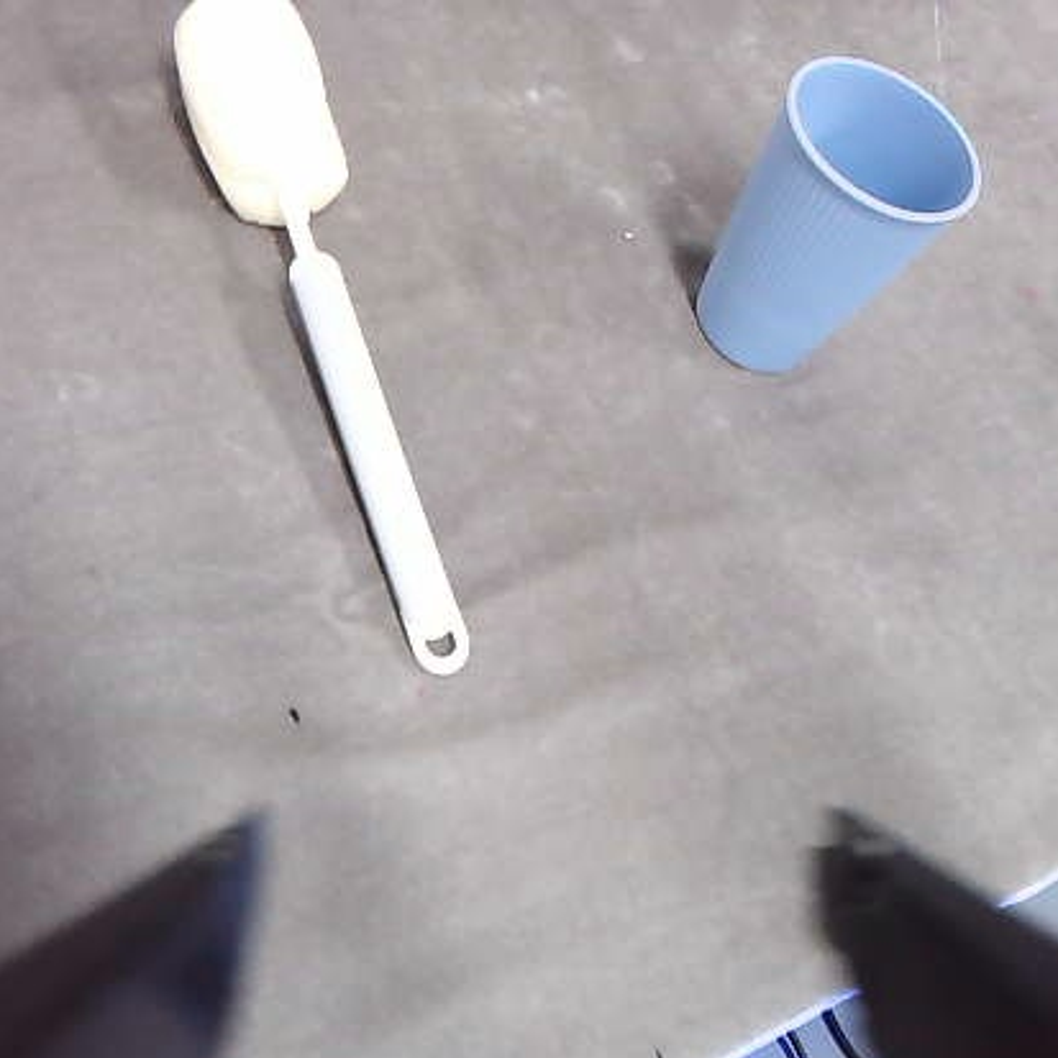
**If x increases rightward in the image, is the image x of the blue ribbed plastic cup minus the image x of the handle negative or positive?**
Positive

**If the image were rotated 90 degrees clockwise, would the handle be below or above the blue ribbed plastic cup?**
Above

